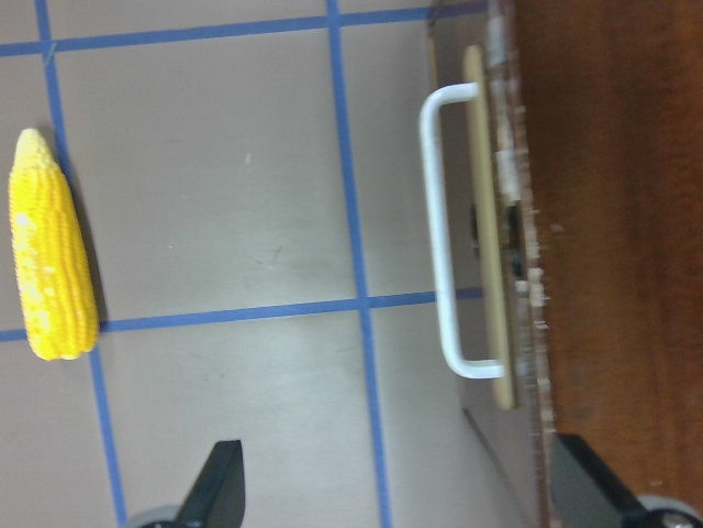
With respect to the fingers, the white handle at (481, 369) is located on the right.
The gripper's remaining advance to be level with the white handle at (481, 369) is 0.16 metres.
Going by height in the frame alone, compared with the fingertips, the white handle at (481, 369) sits higher.
